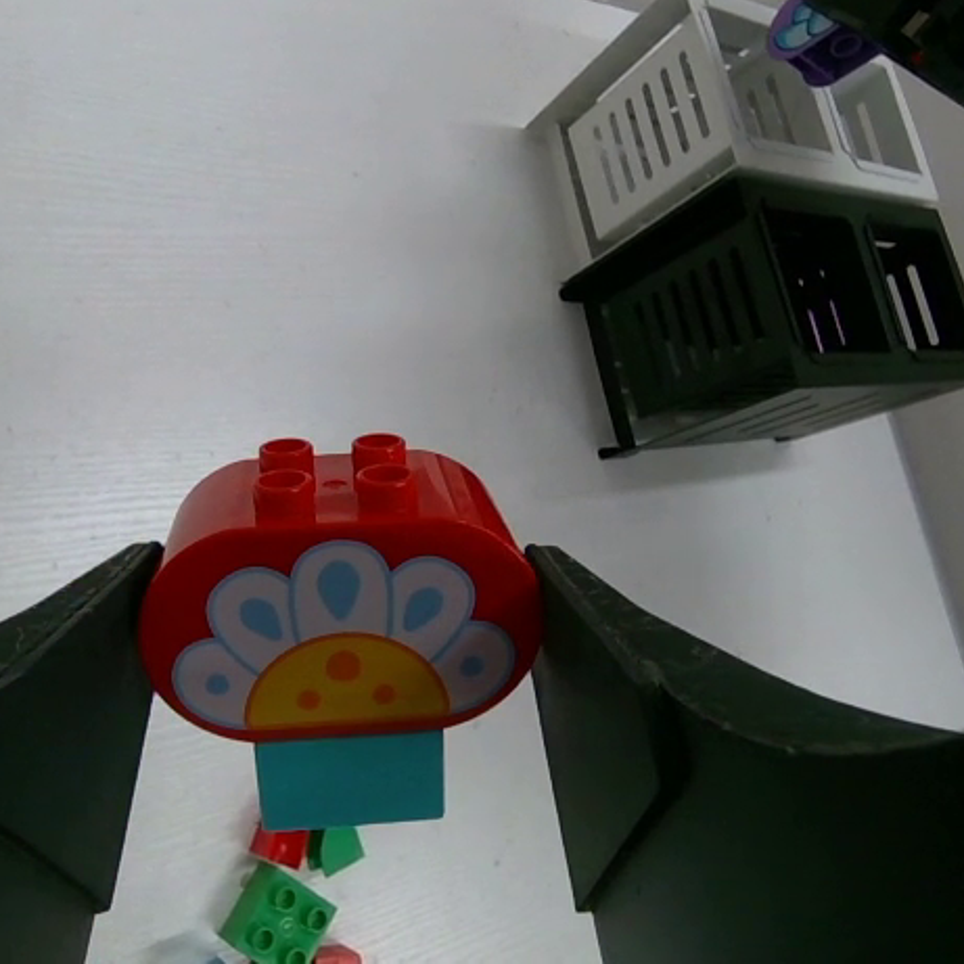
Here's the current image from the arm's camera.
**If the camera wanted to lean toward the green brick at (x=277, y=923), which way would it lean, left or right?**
left

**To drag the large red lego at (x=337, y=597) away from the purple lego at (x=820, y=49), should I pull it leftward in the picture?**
yes

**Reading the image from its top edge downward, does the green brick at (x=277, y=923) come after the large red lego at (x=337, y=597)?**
yes

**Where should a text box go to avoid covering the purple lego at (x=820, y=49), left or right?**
left

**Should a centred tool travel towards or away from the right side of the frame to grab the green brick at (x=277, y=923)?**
away from

